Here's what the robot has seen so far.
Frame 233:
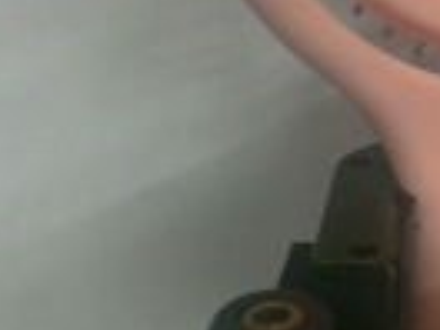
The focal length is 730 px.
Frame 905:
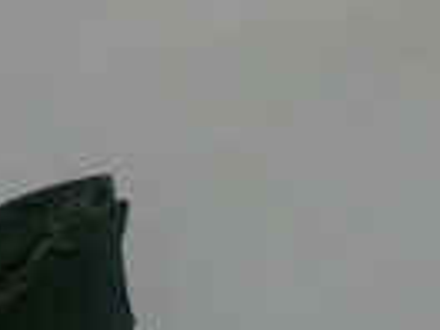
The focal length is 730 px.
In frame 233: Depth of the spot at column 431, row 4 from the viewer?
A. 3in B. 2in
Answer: A
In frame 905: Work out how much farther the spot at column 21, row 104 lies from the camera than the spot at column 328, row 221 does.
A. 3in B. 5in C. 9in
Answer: A
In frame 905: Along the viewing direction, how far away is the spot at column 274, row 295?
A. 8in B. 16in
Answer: A
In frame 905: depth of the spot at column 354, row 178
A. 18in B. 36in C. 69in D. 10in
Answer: D
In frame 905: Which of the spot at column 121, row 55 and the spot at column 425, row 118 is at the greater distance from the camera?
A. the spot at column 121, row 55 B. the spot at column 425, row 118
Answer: A
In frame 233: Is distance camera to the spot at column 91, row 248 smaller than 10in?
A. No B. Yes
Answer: B
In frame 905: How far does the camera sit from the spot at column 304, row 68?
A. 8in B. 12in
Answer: B
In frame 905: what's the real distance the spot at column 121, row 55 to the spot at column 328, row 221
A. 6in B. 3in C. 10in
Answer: A
